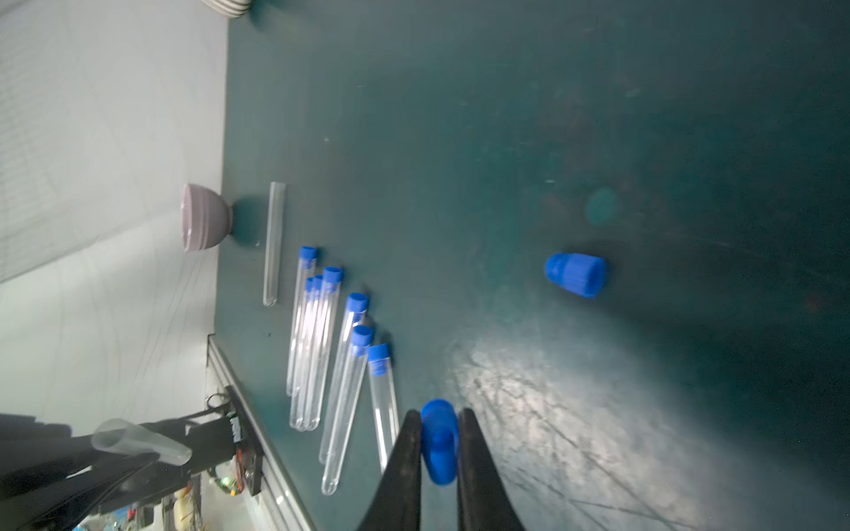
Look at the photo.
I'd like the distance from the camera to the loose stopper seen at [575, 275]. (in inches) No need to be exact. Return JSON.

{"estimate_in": 5}

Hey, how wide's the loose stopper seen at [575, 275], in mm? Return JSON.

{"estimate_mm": 15}

